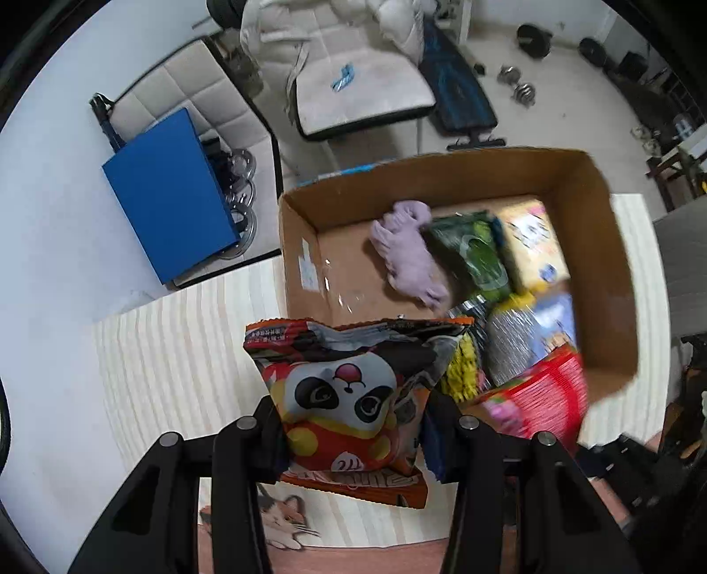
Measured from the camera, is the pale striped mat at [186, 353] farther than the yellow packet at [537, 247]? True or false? True.
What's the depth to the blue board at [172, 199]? 55.5 centimetres.
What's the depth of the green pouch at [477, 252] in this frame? 25.3 centimetres.
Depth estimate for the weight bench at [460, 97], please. 87.7 centimetres.
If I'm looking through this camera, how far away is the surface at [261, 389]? 32.7 centimetres.
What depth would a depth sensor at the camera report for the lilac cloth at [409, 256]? 25.8 centimetres.
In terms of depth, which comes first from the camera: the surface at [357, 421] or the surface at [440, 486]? The surface at [357, 421].
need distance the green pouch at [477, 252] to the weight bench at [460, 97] 109.4 centimetres.
